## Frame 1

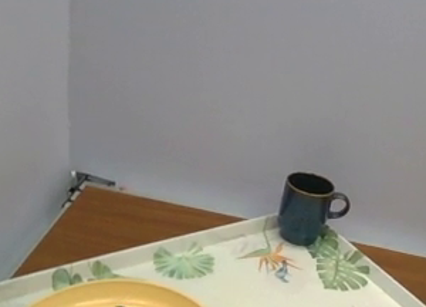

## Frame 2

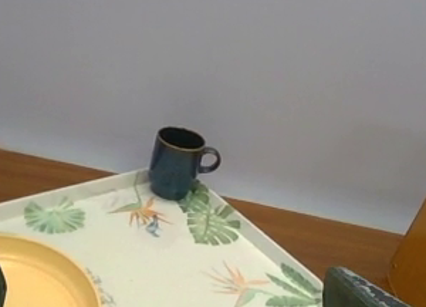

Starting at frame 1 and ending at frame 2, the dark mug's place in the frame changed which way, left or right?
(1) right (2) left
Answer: 2
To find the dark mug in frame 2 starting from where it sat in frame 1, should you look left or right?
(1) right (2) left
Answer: 2
